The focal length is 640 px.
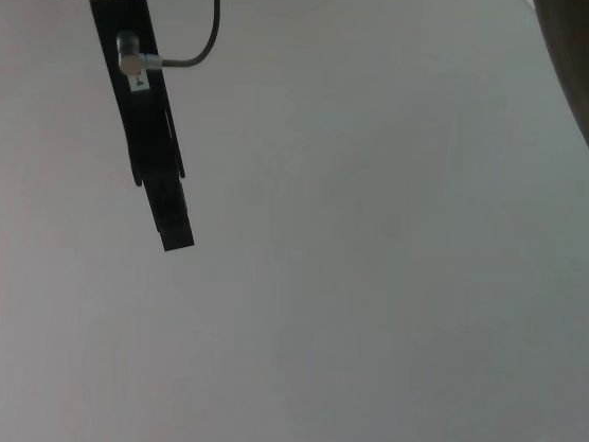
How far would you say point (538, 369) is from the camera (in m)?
0.438

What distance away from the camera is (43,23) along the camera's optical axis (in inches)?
19.76

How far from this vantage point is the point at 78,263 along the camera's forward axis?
0.470 m

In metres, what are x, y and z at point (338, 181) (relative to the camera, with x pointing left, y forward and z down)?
(-0.032, 0.466, -0.028)

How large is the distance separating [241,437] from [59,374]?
0.136 metres

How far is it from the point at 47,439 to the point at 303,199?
0.245 meters

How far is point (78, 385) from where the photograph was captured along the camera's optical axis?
456 mm

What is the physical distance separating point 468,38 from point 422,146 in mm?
86

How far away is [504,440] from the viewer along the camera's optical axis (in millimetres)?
431

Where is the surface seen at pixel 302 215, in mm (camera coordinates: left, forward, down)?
(-6, 464, -4)

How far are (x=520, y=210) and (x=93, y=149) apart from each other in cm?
31.1

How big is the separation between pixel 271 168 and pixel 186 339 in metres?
0.138

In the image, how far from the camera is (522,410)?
435mm

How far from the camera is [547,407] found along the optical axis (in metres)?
0.433

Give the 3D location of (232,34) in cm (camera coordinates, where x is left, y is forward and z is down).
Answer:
(4.6, 48.9, -14.0)

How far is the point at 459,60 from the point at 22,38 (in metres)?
0.329

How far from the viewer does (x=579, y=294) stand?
1.446 feet

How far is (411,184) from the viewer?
0.461m
